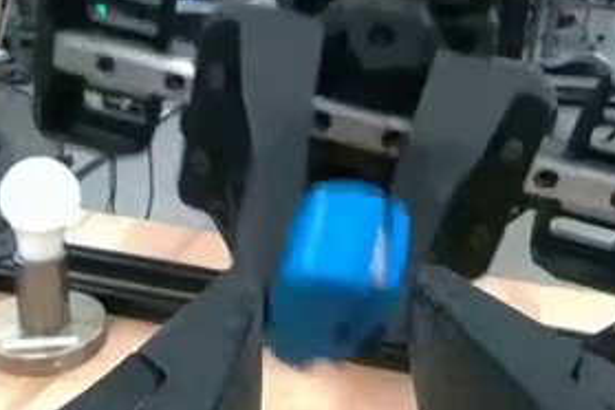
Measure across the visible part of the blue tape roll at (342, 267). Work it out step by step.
Actual size ≈ 3.1 cm
Edges: (321, 359), (365, 183)
Size in the image = sqrt((365 - 321)^2 + (359 - 183)^2) = 181 px
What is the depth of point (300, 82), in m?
0.165
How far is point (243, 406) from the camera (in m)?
0.083
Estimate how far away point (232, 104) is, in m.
0.176
